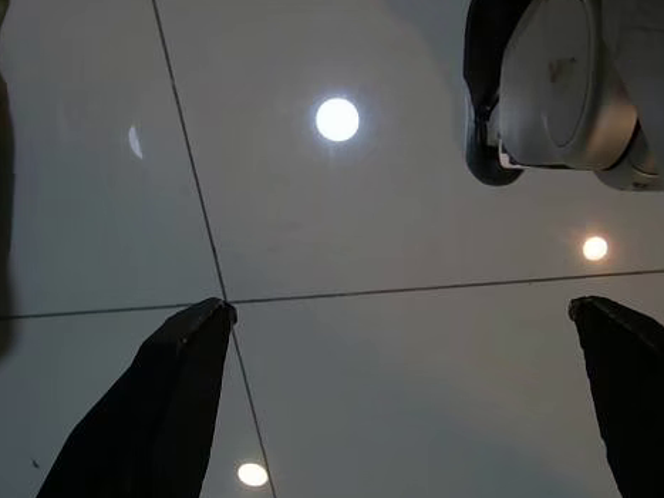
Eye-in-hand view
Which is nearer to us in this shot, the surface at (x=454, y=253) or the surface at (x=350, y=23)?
Pretty sure it's the surface at (x=350, y=23).
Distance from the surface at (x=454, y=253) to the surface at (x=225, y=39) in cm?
Somewhere around 33.4 cm.
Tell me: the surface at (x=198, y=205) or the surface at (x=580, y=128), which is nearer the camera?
The closer one is the surface at (x=580, y=128).
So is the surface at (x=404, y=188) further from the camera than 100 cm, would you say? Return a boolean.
false
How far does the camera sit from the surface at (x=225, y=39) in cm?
57.1 cm or so.
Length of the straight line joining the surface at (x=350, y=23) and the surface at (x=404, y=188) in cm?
Around 17.8 cm.
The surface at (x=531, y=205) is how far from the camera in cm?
Depth: 60.7 cm.
